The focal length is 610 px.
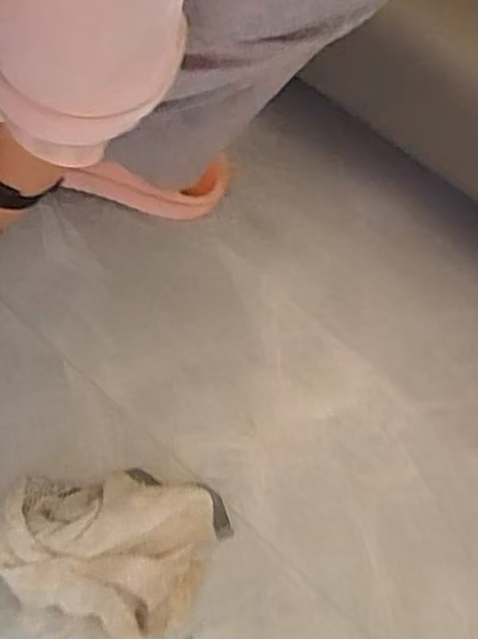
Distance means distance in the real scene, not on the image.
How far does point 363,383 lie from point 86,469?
305 millimetres

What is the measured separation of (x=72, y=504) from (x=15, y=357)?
179mm

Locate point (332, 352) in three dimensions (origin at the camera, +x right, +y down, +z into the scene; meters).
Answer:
(0.096, 0.041, 0.680)

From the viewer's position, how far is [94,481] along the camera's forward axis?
1.946 ft

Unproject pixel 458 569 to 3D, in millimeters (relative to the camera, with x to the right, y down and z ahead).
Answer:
(207, 243, 594)

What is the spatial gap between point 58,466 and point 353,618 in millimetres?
322

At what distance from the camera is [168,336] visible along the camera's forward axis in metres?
0.666

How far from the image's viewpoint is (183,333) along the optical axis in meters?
0.671

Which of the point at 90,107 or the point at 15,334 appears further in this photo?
the point at 15,334

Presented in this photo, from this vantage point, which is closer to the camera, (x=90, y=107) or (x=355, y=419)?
(x=90, y=107)

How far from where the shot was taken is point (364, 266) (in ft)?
2.397

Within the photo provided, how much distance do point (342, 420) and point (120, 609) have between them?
29.4 cm

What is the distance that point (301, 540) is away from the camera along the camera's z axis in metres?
0.591

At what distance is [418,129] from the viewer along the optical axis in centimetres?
76.8

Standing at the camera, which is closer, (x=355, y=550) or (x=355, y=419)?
(x=355, y=550)

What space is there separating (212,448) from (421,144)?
1.391 feet

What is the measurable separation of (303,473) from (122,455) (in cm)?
18.5

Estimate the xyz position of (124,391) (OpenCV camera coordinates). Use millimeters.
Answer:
(-123, 79, 632)

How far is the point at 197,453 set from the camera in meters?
0.618

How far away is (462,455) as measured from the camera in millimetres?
644

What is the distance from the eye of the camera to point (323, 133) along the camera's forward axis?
795 mm
